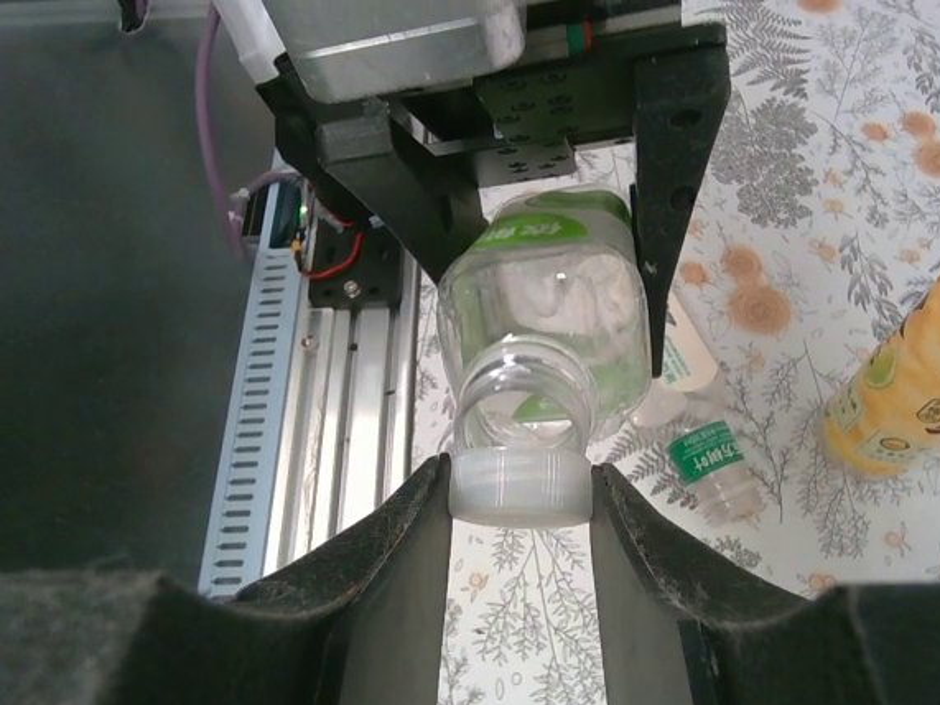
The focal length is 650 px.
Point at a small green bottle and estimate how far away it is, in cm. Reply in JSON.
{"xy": [708, 460], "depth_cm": 38.8}
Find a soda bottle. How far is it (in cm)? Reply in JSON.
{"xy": [545, 313], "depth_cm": 16.8}
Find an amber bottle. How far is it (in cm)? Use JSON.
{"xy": [929, 369], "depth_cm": 30.7}
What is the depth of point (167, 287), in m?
0.510
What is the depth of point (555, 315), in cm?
16.8
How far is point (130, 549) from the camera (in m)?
0.422
